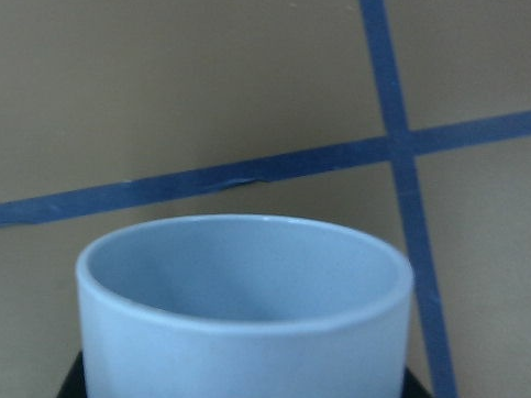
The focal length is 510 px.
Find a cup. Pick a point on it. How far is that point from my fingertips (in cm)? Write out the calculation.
Where the fingertips would meet: pixel (231, 365), depth ≈ 16.0 cm
Cup: pixel (236, 329), depth ≈ 11.1 cm
Forward = object depth - fingertip depth = 11.1 - 16.0 = -4.9 cm
Right of the fingertips ≈ -0.3 cm
Down from the fingertips ≈ -2.6 cm
Distance = √(forward² + right² + down²) = √((-4.9)² + (-0.3)² + (-2.6)²) = 5.6 cm
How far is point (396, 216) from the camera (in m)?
0.199
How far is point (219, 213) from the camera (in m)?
0.191
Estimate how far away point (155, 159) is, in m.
0.190
